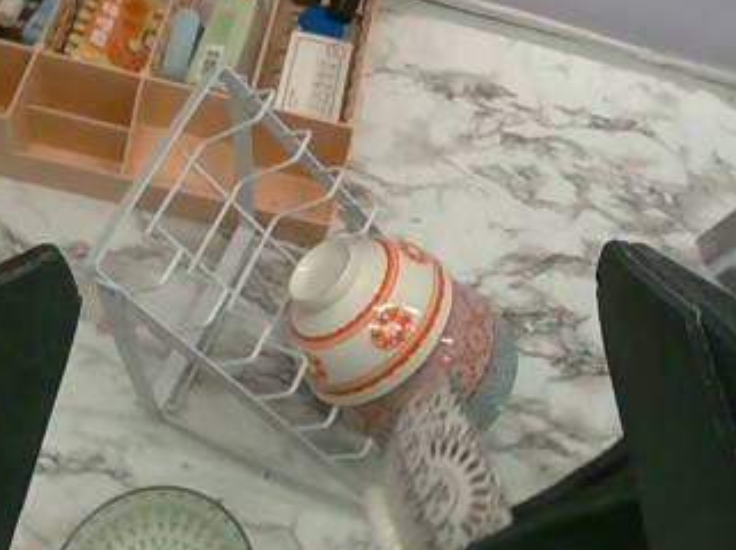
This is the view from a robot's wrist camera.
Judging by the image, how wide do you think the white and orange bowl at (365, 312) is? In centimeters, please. 8.9
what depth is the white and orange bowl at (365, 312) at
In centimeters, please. 50.9
